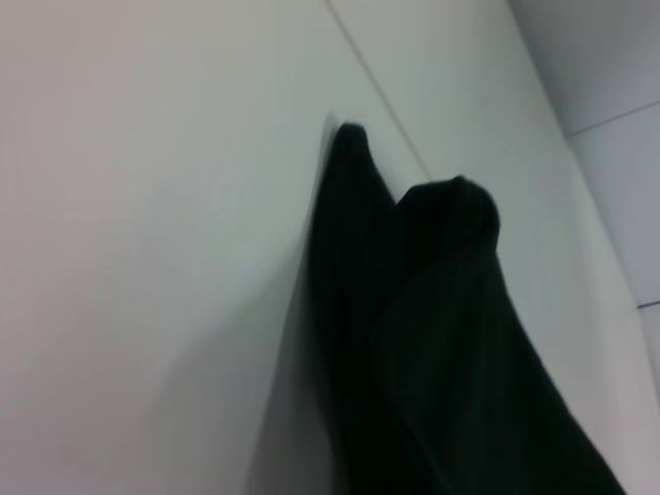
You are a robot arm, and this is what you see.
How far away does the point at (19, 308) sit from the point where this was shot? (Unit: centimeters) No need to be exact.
around 13cm
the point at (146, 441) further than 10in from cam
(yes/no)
no
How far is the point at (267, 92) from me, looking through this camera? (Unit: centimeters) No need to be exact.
around 24cm
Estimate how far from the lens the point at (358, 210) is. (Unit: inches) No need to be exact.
around 11in
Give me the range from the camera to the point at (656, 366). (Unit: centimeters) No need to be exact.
around 110cm
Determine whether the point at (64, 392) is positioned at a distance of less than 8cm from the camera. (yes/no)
no
